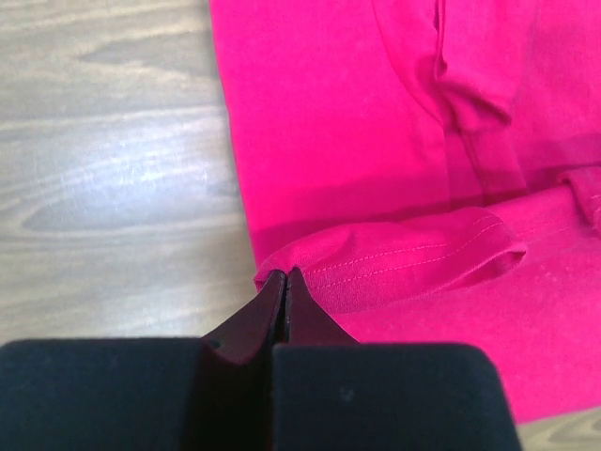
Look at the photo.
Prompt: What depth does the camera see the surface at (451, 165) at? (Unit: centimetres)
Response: Roughly 20.6 cm from the viewpoint.

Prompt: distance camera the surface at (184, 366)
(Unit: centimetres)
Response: 3.3 cm from the camera.

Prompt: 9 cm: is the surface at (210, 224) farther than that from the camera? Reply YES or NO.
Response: YES

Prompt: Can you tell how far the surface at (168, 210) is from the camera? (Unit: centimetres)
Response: The camera is 19.6 cm from the surface at (168, 210).

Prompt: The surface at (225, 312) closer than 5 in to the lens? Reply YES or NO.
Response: NO

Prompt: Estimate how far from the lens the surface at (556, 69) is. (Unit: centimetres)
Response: Roughly 20.3 cm.

